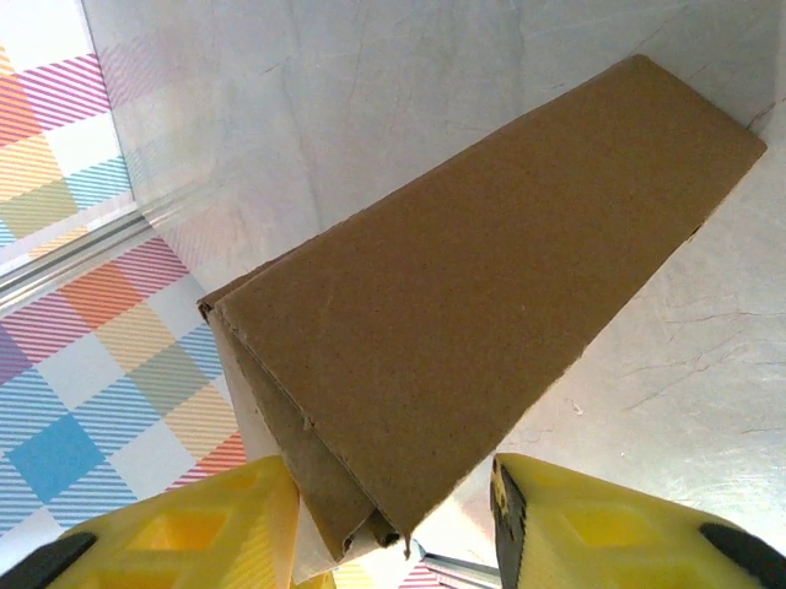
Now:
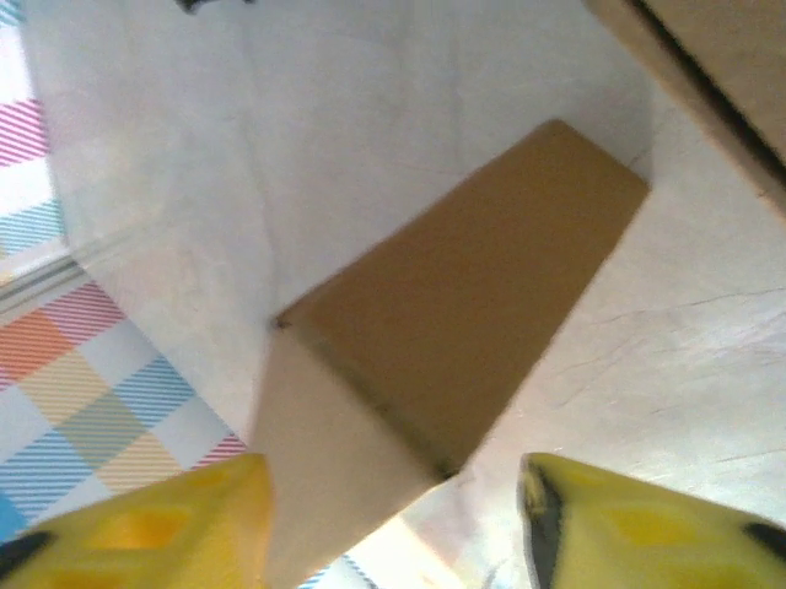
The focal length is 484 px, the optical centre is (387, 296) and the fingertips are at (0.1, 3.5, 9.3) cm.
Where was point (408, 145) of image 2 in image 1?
[458, 98]
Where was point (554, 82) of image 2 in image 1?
[646, 13]
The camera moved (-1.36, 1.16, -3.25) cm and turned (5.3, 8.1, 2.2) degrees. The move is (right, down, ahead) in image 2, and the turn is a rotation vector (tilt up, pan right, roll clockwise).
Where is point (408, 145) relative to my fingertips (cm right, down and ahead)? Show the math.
In image 1: (458, 98)
Lens distortion: small
Corrected for the turn = (458, 98) rotated by (-5.3, -8.1, -2.2) degrees = (381, 149)
Disparity in x = 381 - 408 = -27 px
Pixels from centre = 381 - 387 = -6 px
Depth = (focal length · move right - pixels from centre · move ahead) / disparity = (484 · (-1.36) - (-6) · (-3.25)) / (-27) = (-658.24 - 19.5) / (-27) = -677.74 / (-27) = 25.1 cm
Right of the camera = (x - centre x) · depth / focal length = (408 - 387) · 25.1 / 484 = 1.1 cm
Down from the camera = (y - centre y) · depth / focal length = (145 - 296) · 25.1 / 484 = -7.8 cm
From the fingertips = (right, down, depth) - fingertips = (1.1, -7.8, 25.1) - (0.1, 3.5, 9.3) = (1.0, -11.3, 15.8) cm
If I closed now, would that point be between the fingertips? no
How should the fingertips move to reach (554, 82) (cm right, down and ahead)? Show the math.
In image 1: (646, 13)
Lens distortion: small
Corrected for the turn = (646, 13) rotated by (-5.3, -8.1, -2.2) degrees = (545, 77)
Disparity in x = 545 - 554 = -9 px, too small to triangulate
Estimated depth ≈ 19.9 cm
Right of the camera = (x - centre x) · depth / focal length = (554 - 387) · 19.9 / 484 = 6.9 cm
Down from the camera = (y - centre y) · depth / focal length = (82 - 296) · 19.9 / 484 = -8.8 cm
From the fingertips = (right, down, depth) - fingertips = (6.9, -8.8, 19.9) - (0.1, 3.5, 9.3) = (6.8, -12.3, 10.6) cm
If I closed now, would that point be between the fingertips? no
